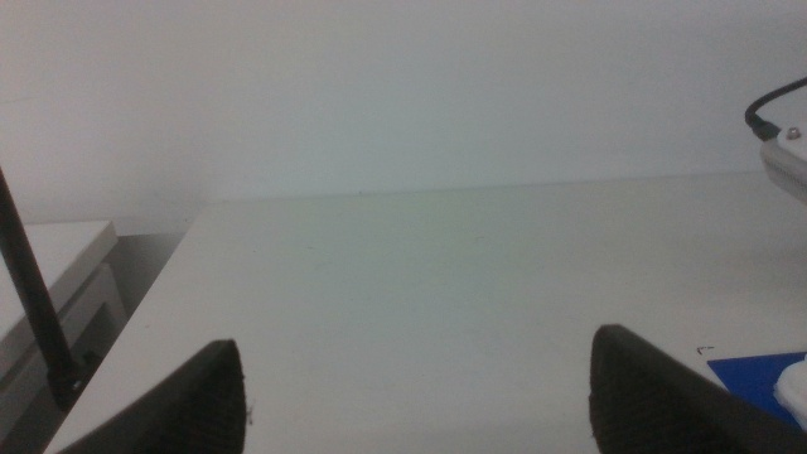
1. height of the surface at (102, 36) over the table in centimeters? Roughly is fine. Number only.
19
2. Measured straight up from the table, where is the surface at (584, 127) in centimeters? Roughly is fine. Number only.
7
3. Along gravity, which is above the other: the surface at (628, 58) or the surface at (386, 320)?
surface at (628, 58)
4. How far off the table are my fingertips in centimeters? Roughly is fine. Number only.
17
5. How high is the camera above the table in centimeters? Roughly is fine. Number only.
25
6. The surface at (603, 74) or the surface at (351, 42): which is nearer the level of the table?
surface at (603, 74)
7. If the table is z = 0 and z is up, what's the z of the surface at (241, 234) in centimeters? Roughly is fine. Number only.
0
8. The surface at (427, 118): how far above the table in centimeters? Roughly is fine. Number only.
9
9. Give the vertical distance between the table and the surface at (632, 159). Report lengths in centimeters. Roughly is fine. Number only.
3
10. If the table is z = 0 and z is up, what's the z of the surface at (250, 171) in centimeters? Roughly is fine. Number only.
4
